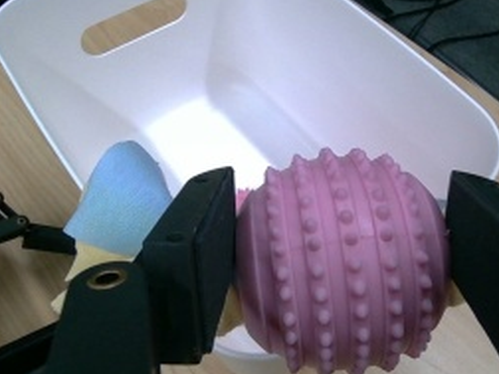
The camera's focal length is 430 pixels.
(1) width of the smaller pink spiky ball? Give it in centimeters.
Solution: 4.5
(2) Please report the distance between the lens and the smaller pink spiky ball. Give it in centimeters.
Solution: 8.7
